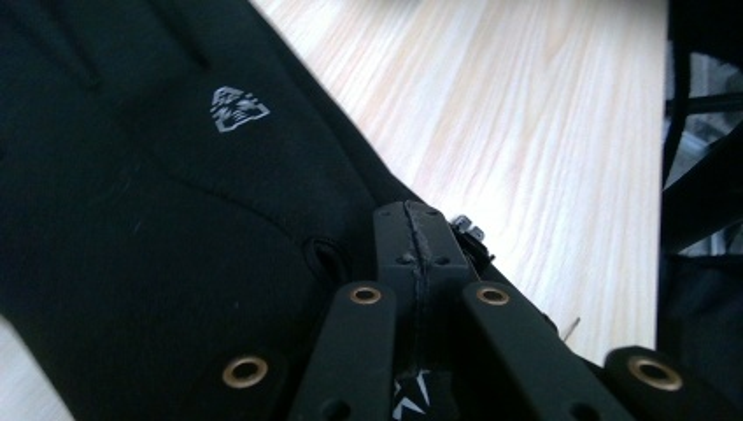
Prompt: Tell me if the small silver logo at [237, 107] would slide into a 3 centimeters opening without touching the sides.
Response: Yes.

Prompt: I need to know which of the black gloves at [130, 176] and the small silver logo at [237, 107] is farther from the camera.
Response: The small silver logo.

